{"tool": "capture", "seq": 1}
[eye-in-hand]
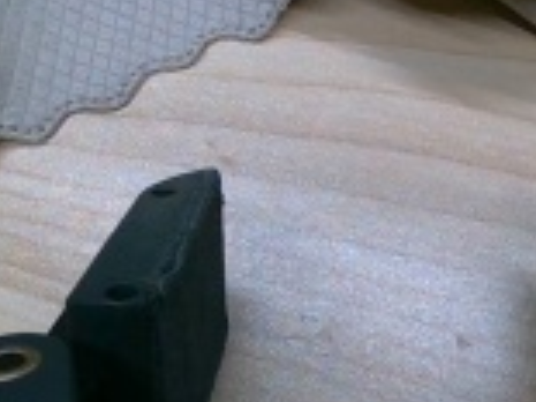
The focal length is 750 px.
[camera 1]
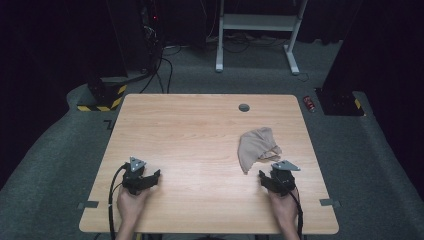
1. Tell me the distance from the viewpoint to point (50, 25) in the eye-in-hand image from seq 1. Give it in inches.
about 5.4 inches
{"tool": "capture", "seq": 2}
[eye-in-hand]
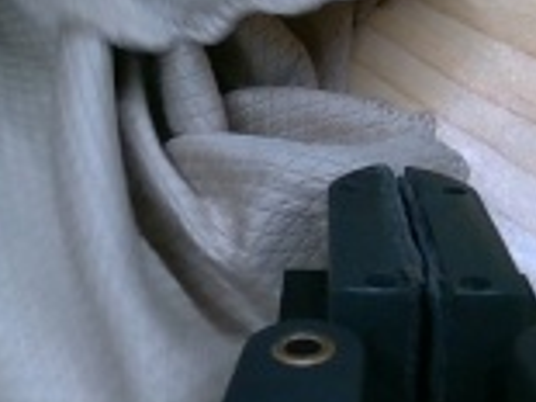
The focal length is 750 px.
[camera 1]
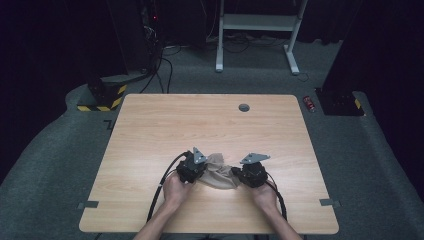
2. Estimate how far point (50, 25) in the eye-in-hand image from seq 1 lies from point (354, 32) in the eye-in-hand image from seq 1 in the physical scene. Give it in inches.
about 2.1 inches
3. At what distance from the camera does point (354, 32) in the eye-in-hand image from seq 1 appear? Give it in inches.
about 5.3 inches
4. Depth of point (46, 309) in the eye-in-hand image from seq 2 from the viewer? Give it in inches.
about 5.0 inches
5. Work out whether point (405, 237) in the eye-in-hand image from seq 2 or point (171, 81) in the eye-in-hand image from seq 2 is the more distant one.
point (171, 81) in the eye-in-hand image from seq 2
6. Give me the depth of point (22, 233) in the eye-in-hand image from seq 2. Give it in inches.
about 5.5 inches
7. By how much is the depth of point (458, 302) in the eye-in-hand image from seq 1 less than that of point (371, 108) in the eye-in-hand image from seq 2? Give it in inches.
0.9 inches
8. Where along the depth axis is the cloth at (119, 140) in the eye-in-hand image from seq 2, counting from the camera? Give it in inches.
about 5.0 inches
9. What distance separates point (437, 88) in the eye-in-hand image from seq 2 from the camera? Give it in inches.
about 5.8 inches
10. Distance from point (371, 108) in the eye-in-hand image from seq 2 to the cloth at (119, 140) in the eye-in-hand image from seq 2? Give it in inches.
about 1.7 inches
